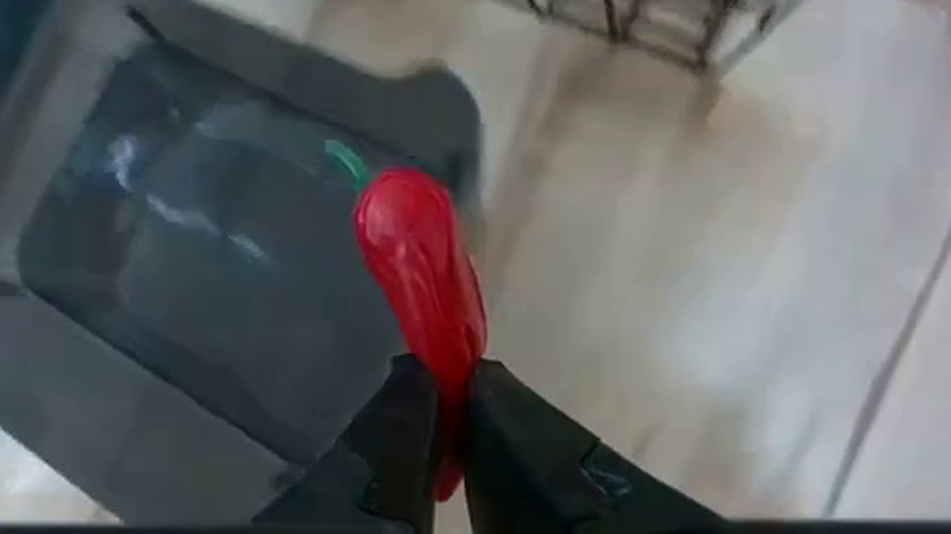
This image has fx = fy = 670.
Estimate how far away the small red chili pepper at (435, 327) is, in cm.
11.0
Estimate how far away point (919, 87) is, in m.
0.209
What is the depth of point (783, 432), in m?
0.205
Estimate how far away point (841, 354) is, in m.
0.204
